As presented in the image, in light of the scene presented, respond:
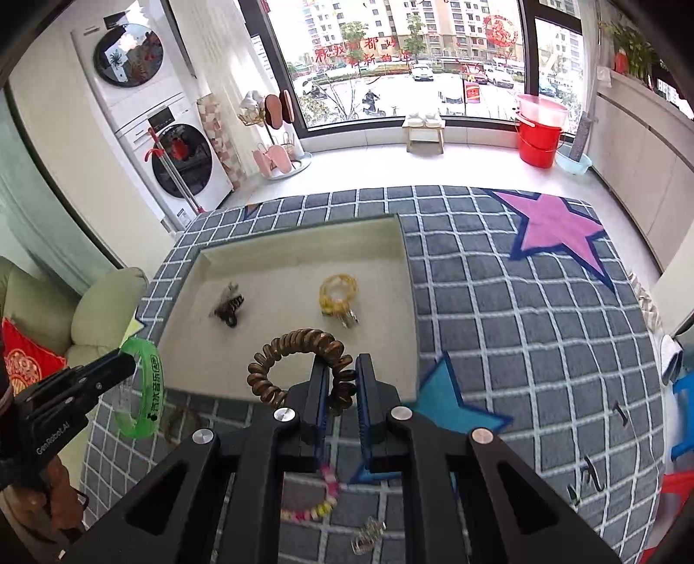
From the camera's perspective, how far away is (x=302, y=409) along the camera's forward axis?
0.080 metres

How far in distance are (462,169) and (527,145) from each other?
1.739 feet

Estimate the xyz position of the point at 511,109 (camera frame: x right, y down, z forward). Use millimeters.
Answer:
(1196, -1306, 1221)

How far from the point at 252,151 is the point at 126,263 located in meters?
1.263

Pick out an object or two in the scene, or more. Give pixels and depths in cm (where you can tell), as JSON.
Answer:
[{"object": "yellow bracelet", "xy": [338, 291]}, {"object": "grey checked rug", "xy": [521, 326], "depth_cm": 21.2}, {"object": "brown spiral hair tie", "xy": [293, 347]}, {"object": "pink-and-yellow beaded bracelet", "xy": [321, 508]}, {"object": "small metallic clip", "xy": [369, 536]}, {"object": "shallow beige tray", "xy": [391, 234], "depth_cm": 30.0}]

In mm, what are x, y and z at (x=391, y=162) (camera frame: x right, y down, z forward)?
(322, -838, 1509)

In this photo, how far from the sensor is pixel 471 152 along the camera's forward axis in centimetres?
142.9

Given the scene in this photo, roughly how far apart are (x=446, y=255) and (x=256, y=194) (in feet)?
5.479

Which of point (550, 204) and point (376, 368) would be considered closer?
point (376, 368)

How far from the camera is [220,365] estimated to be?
10.33 inches

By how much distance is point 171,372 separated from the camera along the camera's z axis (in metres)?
0.271

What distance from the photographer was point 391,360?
0.746ft

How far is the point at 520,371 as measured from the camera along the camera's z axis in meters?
0.190

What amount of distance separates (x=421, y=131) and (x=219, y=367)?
178.4 centimetres

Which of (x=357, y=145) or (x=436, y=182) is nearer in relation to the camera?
(x=436, y=182)

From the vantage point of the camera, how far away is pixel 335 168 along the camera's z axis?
161.1 centimetres

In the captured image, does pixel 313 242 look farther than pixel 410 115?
No

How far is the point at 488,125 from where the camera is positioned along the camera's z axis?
4.435ft
